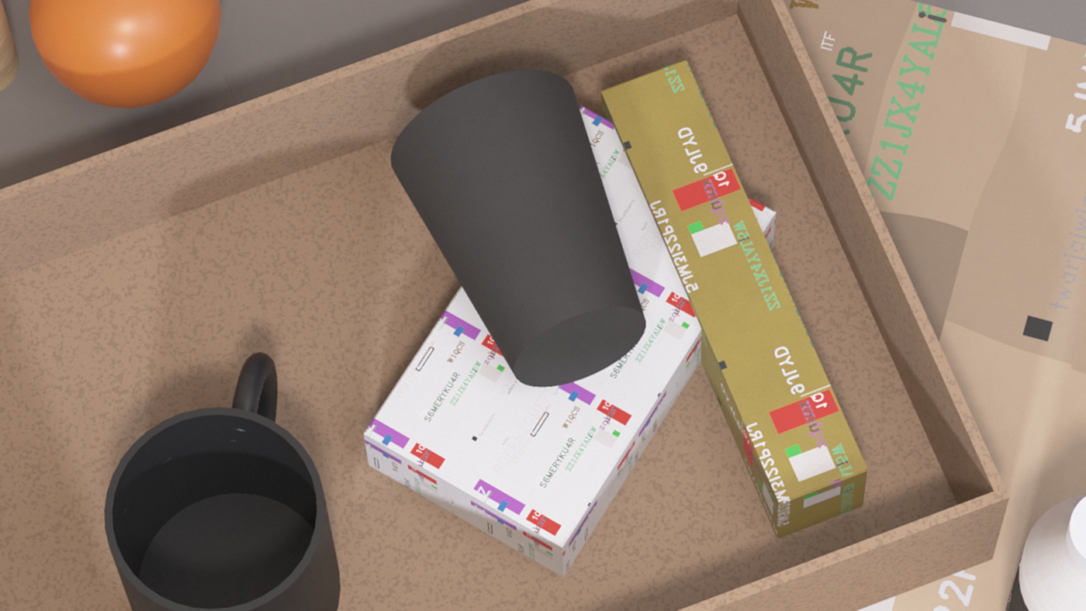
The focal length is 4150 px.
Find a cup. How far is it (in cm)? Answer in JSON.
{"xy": [524, 222], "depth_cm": 158.5}
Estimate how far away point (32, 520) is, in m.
1.642
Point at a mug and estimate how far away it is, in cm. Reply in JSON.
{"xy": [223, 511], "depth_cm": 163.8}
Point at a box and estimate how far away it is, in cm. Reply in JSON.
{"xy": [738, 304], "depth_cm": 162.3}
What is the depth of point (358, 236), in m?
1.685
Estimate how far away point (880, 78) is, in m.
1.710
